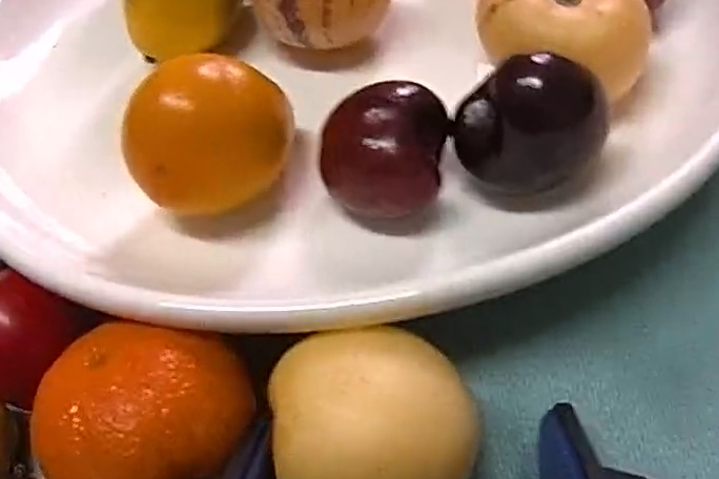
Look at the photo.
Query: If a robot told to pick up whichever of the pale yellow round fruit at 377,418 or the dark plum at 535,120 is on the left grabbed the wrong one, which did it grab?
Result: the dark plum
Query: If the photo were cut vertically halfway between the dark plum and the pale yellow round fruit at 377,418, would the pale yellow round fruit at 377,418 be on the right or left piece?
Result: left
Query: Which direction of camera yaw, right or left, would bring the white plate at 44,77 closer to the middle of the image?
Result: left
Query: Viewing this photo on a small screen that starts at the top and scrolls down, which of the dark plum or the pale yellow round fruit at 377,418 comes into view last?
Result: the pale yellow round fruit
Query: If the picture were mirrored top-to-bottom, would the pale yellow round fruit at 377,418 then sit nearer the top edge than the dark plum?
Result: yes
